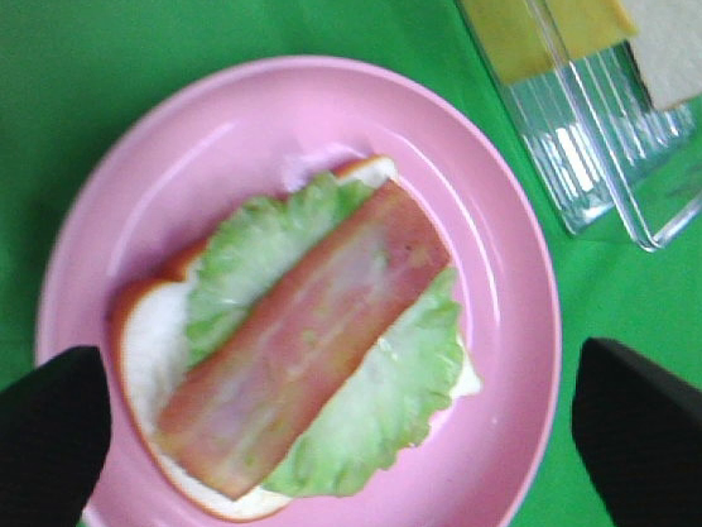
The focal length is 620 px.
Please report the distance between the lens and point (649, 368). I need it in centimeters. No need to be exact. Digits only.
11
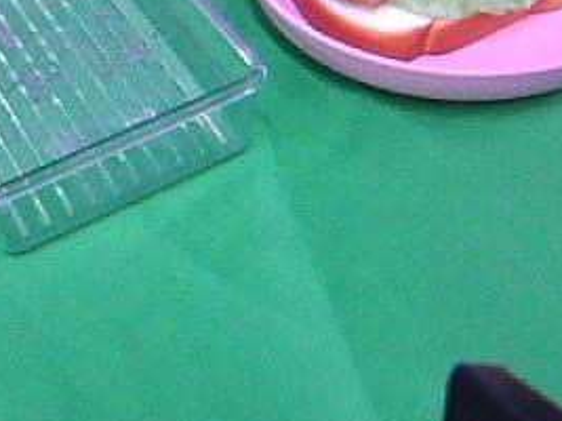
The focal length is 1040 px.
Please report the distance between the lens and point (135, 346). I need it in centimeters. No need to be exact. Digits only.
41
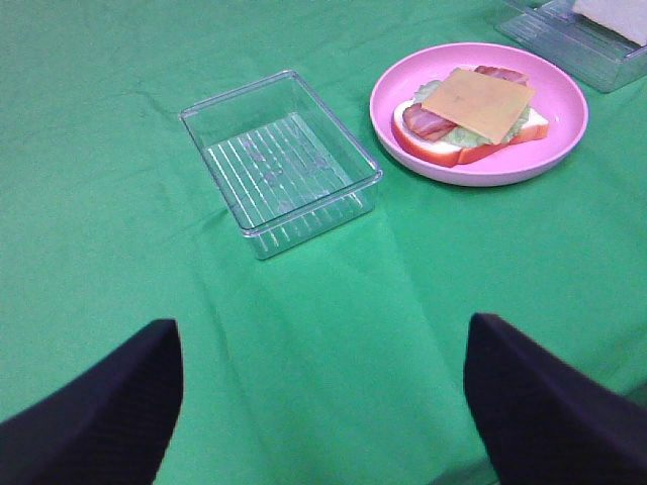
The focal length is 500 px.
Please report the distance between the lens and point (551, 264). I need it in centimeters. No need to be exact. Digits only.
41
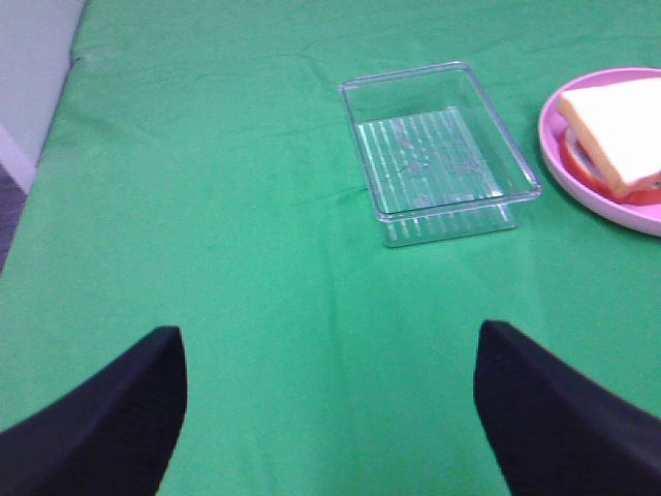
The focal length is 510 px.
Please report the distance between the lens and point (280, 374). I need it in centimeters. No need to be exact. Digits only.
38
